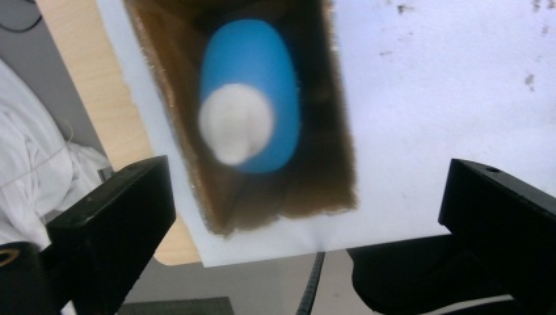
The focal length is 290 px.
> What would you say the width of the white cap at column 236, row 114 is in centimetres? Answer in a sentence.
I'd put it at 3.3cm.
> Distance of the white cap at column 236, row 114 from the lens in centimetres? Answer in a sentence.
It's 12.0cm away.
